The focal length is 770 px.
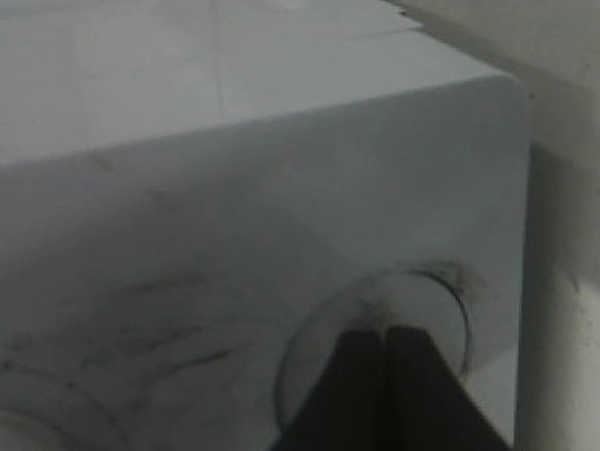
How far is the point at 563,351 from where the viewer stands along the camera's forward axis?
15.1 centimetres

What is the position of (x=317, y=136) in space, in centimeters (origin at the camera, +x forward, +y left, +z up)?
(10.3, -0.2, 1.2)

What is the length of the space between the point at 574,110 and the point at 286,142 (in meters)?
0.059

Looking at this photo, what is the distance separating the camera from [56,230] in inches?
3.73

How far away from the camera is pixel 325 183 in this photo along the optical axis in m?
0.106

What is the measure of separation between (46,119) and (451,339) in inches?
2.77

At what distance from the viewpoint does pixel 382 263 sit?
11.5 centimetres

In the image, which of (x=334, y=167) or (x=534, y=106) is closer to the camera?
(x=334, y=167)

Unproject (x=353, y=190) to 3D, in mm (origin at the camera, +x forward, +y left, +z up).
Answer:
(108, -8, 5)

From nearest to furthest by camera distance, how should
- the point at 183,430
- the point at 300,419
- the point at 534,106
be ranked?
the point at 300,419 < the point at 183,430 < the point at 534,106

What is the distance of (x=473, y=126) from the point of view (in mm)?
113

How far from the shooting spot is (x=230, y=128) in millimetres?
99

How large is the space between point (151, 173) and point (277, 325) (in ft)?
0.098

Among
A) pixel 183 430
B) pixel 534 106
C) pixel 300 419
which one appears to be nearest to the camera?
pixel 300 419

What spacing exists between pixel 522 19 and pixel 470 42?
1.8cm

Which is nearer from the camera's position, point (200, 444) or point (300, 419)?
point (300, 419)

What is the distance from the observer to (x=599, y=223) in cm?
13.3

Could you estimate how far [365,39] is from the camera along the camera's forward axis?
0.432 ft

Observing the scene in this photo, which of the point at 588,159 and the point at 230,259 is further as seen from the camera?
the point at 588,159

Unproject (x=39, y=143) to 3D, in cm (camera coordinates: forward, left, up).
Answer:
(9.4, 3.1, 1.0)

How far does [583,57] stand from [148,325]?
0.272 feet

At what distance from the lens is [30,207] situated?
9.3cm

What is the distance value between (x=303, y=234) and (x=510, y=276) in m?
0.040
